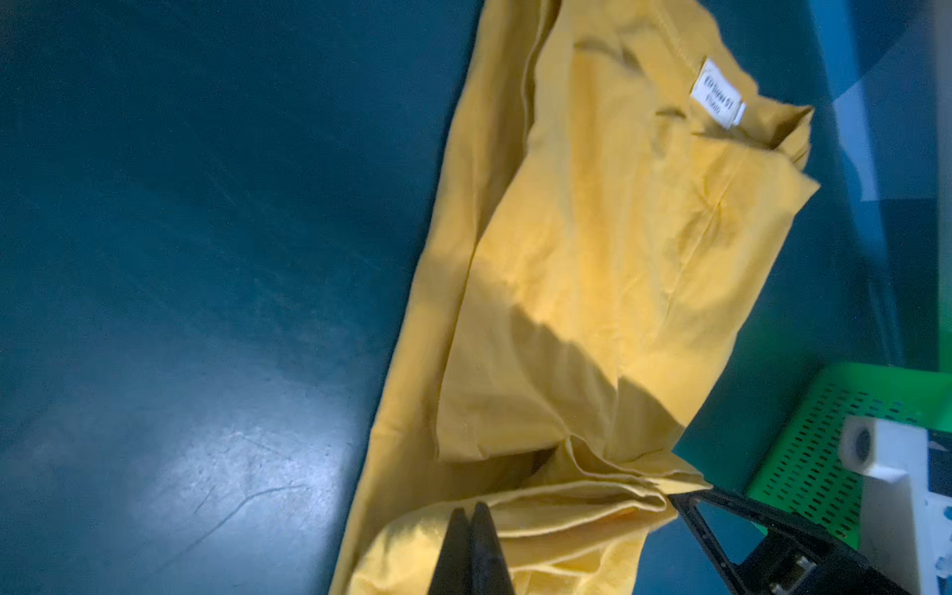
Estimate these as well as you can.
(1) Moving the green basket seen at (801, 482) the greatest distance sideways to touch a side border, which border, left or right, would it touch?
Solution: left
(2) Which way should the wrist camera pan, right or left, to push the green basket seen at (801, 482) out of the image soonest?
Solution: left
